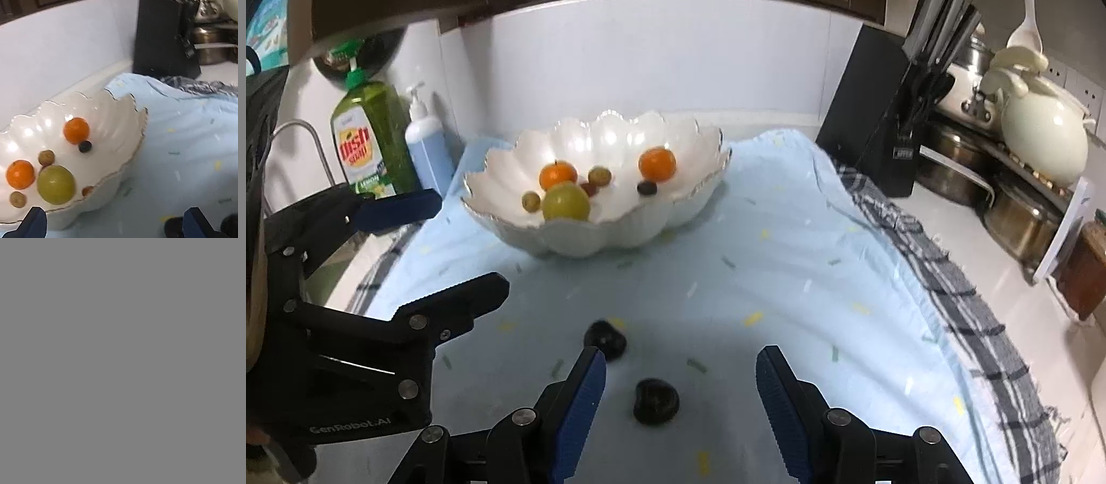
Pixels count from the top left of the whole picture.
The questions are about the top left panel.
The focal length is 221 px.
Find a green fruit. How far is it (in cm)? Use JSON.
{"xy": [56, 185], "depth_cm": 25.1}
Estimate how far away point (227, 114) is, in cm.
33.7
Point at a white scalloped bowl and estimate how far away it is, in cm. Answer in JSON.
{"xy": [117, 116], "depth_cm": 34.4}
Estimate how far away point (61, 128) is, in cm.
39.4
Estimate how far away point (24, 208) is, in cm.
27.3
